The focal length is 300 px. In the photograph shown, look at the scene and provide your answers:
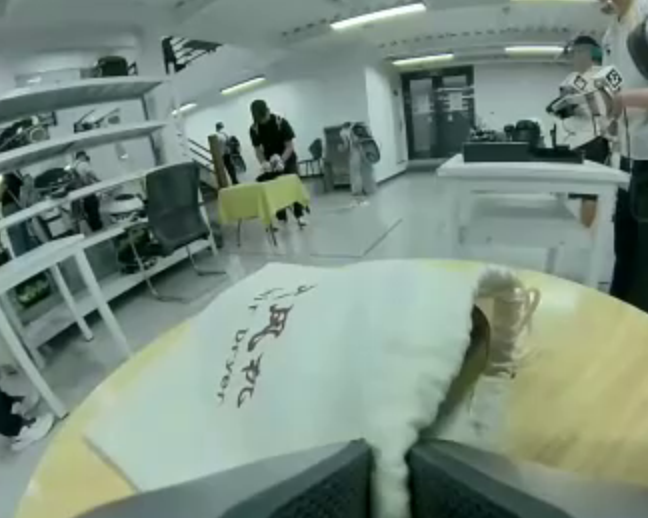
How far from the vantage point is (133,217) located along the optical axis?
2.63 m

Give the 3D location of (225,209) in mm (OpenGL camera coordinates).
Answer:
(-1097, 558, -3383)

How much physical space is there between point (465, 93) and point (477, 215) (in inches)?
244.91

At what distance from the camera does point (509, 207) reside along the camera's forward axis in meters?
1.18

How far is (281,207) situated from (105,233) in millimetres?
1699

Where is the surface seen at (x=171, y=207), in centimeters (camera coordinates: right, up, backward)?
(-117.9, 41.1, -229.8)

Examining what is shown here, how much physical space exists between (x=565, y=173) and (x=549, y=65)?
22.758ft

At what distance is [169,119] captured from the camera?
3.19 metres

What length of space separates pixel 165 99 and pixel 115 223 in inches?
58.15

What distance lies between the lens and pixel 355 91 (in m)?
5.57

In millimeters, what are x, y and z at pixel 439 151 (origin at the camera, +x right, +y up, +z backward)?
(2517, 2515, -6420)

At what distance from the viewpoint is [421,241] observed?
2.83m

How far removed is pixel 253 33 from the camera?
4.22 metres

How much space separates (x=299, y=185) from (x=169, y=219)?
174.1cm

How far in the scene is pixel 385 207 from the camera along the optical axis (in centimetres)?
434.3

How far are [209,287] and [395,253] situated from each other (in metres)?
1.64

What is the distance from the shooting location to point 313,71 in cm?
569.6

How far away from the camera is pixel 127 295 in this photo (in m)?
2.80
